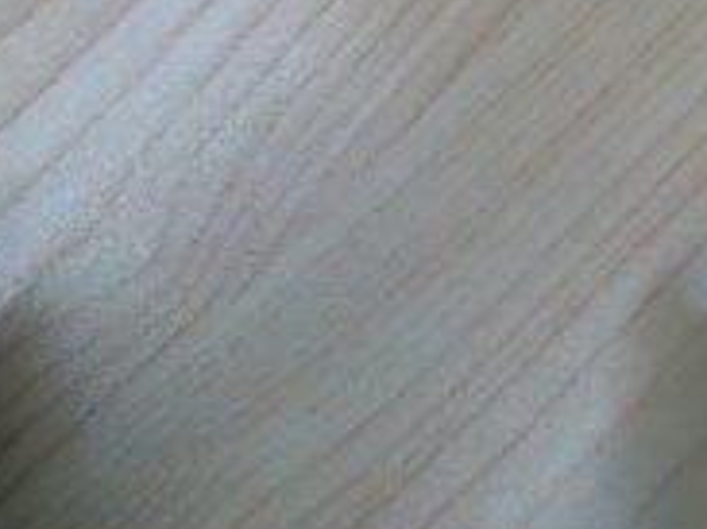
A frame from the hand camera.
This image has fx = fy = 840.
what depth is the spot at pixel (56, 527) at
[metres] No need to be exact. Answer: around 0.09 m
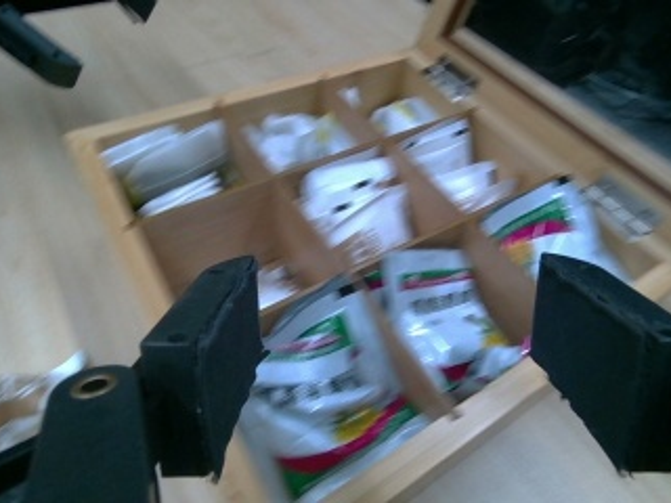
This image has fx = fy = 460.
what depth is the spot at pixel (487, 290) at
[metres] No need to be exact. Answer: around 0.22 m
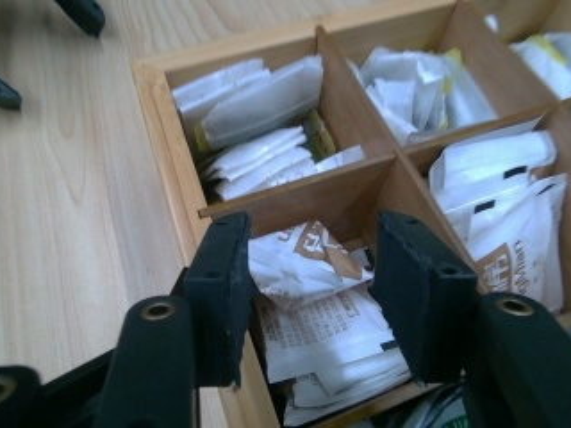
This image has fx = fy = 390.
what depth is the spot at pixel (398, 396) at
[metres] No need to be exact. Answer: around 0.10 m
